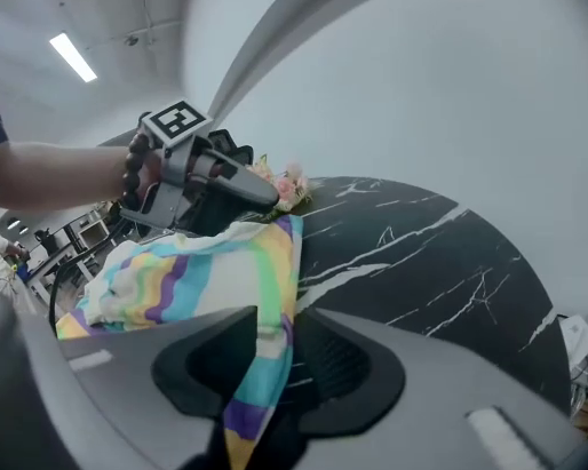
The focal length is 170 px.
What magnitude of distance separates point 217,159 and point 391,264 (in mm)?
226

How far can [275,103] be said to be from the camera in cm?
94.4

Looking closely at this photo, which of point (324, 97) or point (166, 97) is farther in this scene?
point (166, 97)

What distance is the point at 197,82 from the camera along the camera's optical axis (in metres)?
1.534

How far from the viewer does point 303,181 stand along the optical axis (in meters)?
0.384

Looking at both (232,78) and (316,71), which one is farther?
(232,78)

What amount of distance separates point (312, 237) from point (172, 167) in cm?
19.9

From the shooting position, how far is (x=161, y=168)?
146mm

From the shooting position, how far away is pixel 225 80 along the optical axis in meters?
1.035

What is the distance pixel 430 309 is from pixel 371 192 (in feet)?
0.893

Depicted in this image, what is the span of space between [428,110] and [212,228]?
67.3 cm

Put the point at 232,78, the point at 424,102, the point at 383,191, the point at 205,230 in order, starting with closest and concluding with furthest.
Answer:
the point at 205,230 < the point at 383,191 < the point at 424,102 < the point at 232,78

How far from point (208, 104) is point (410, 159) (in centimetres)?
216.1

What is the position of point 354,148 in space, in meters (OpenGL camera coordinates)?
(0.270, 0.381, -0.692)

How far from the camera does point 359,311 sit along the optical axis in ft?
0.447

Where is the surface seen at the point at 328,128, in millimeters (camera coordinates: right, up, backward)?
(175, 514, -745)

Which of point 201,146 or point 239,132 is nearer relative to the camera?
point 201,146

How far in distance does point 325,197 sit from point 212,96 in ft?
6.334

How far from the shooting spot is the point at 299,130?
3.008ft

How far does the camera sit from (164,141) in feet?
0.456

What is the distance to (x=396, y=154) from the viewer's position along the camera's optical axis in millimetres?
556

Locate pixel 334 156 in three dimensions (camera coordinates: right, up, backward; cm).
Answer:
(20.8, 39.5, -80.8)

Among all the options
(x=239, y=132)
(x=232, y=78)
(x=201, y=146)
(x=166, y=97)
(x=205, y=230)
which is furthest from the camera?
(x=166, y=97)
